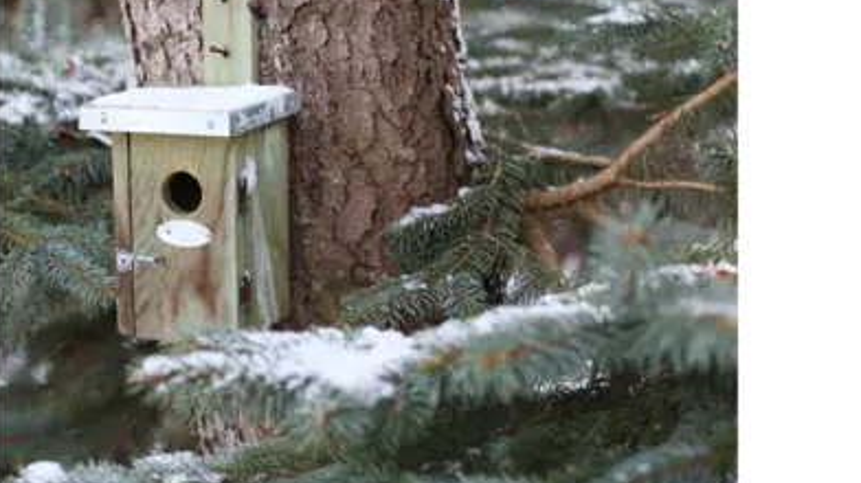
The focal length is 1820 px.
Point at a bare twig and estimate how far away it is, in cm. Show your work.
Location: (627, 156)
Edge pixels: (526, 211), (741, 77)
Size in the image = √((741 − 526)² + (211 − 77)²) = 253 px
True size ≈ 30.3 cm
Depth = focal length × true size / size in the image = 1820 × 30.3 / 253 = 218.0 cm
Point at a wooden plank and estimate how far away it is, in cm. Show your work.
Location: (183, 268)
Edge pixels: (181, 137), (187, 334)
Size in the image = √((187 − 181)² + (334 − 137)²) = 197 px
True size ≈ 22.2 cm
Depth = focal length × true size / size in the image = 1820 × 22.2 / 197 = 205.1 cm
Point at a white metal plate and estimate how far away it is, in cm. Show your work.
Location: (189, 110)
Edge pixels: (80, 115), (299, 104)
Size in the image = √((299 − 80)² + (115 − 104)²) = 219 px
True size ≈ 24.4 cm
Depth = focal length × true size / size in the image = 1820 × 24.4 / 219 = 202.8 cm
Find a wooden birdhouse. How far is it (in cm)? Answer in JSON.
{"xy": [203, 187], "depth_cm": 202.8}
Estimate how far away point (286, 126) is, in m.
2.153
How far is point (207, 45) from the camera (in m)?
2.154
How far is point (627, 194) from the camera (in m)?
2.202
